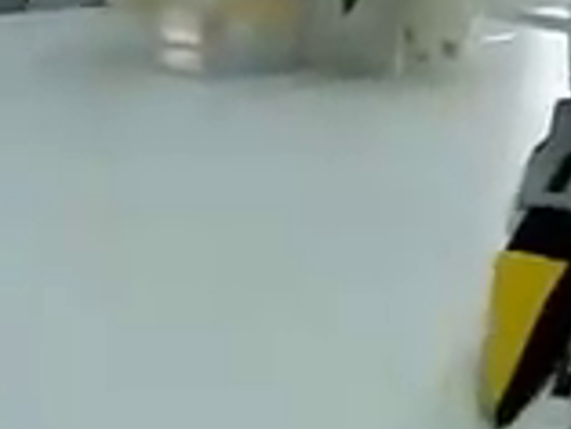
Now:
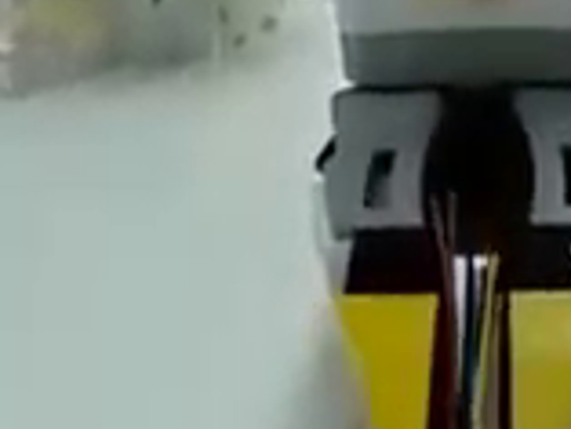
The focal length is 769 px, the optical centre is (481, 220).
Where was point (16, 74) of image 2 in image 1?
[201, 62]
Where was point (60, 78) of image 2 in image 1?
[243, 71]
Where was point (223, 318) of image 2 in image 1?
[376, 270]
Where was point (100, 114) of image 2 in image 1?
[279, 103]
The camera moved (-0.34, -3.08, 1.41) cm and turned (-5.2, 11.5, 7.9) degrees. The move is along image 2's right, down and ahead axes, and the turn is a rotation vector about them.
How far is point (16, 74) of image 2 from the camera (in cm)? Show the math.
Match in image 1: (201, 62)
Lens distortion: too large to triangulate
Depth ≈ 55.0 cm
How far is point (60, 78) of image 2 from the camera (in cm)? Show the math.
Match in image 1: (243, 71)
Lens distortion: too large to triangulate
Depth ≈ 57.1 cm
